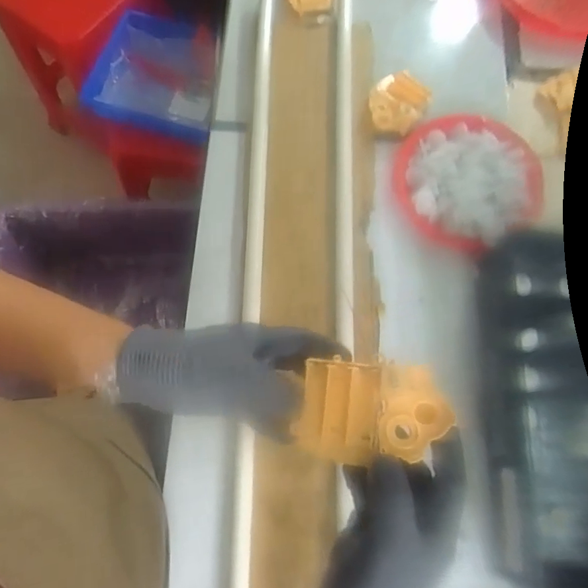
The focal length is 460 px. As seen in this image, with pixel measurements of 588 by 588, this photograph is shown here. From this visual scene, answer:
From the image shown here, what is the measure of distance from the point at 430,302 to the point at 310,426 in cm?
29.4

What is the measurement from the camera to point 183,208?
964 mm

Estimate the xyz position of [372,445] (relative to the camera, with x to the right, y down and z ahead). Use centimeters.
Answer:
(5.3, 10.3, 30.9)

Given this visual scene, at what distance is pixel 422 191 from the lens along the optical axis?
557 millimetres

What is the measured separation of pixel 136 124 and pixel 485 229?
0.74m

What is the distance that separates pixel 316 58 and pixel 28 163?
1416 mm

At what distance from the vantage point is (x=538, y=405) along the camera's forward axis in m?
0.51

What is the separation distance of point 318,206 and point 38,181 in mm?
1474

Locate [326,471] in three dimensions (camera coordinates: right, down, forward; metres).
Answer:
(0.034, 0.185, 0.475)

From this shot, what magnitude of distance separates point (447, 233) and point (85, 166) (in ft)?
4.75

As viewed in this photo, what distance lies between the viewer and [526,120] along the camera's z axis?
64.5 cm

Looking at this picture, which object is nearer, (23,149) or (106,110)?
(106,110)

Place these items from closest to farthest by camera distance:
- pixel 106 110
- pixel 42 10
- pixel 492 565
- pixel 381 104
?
pixel 492 565
pixel 381 104
pixel 106 110
pixel 42 10

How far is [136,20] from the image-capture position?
3.241 feet

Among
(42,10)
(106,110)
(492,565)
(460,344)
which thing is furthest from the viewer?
(42,10)

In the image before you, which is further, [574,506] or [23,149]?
[23,149]

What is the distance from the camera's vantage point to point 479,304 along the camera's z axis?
1.791 feet

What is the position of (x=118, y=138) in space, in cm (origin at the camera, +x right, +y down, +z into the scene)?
(-38.2, -34.0, 99.3)

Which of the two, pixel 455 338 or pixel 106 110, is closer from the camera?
pixel 455 338

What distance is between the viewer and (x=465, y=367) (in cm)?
53.2

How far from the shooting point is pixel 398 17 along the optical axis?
72.4cm

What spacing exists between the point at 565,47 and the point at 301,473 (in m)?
0.69

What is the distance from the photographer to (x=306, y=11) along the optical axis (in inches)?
26.32
